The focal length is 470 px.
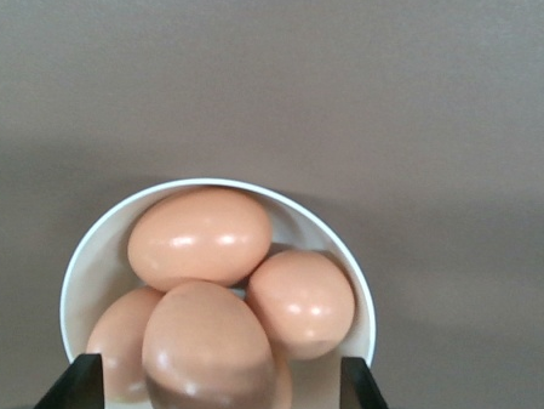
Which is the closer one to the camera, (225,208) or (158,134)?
(225,208)

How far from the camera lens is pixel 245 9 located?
0.186 m

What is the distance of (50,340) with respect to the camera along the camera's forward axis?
0.757 feet

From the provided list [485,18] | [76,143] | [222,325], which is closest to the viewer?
[222,325]

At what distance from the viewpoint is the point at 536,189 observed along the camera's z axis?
199mm

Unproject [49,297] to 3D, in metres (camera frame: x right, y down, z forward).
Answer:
(-0.109, 0.046, 0.225)

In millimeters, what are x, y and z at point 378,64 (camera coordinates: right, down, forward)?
(43, -56, 189)

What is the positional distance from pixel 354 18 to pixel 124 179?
118 millimetres

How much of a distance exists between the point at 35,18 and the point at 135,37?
4.3 cm

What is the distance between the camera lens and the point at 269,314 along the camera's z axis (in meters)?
0.174

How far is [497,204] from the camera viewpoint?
202mm

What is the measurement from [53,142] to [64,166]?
1.2cm

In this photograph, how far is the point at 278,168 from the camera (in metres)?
0.202

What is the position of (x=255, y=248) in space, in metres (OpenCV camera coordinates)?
(-0.007, 0.017, 0.181)

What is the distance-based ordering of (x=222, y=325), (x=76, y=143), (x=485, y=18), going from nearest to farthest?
(x=222, y=325), (x=485, y=18), (x=76, y=143)

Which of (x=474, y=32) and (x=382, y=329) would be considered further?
(x=382, y=329)

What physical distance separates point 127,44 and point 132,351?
0.123 meters

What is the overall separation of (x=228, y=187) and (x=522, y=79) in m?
0.125

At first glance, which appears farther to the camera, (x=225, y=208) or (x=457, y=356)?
(x=457, y=356)

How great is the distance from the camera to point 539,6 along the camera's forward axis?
0.181 meters

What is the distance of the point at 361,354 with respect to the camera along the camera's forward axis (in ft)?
0.604

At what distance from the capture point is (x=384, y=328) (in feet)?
0.718

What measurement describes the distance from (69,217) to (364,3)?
0.518 feet
